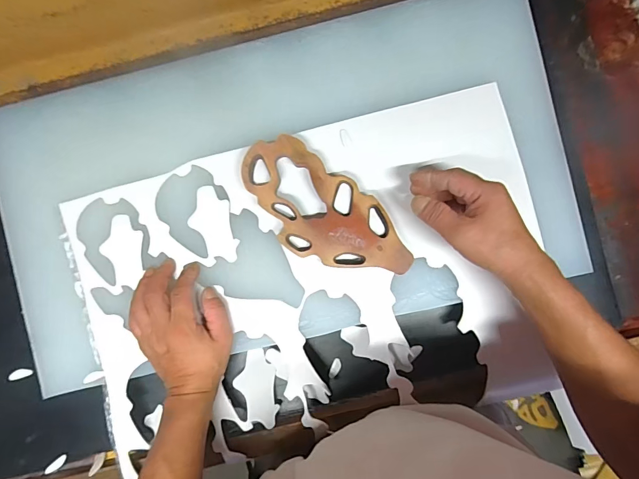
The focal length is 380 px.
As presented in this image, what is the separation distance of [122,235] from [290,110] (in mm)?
266

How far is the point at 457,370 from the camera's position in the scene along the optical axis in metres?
0.47

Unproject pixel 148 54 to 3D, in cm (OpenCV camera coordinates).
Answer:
(-18.7, -20.3, 41.9)

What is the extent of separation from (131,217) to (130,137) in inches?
3.90

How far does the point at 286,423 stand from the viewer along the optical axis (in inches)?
19.04

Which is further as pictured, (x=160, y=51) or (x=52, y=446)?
(x=52, y=446)

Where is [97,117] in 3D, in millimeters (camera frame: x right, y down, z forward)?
(-265, -146, 456)

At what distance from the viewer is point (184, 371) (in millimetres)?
424

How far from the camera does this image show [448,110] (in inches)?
18.60

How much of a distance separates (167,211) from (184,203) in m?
0.02

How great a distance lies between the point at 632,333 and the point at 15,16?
30.74 inches

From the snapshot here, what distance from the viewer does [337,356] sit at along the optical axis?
1.644 feet

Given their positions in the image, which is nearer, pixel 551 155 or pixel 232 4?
pixel 232 4

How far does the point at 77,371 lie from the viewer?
1.558 feet

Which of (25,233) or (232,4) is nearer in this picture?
(232,4)

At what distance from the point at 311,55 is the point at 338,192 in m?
0.18

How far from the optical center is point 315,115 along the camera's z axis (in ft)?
1.69

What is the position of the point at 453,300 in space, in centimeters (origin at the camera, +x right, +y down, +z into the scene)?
(16.5, 7.6, 47.1)

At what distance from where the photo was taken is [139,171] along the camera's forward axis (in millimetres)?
487

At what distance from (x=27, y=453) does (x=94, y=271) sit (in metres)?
0.26

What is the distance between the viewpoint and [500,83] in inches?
18.97
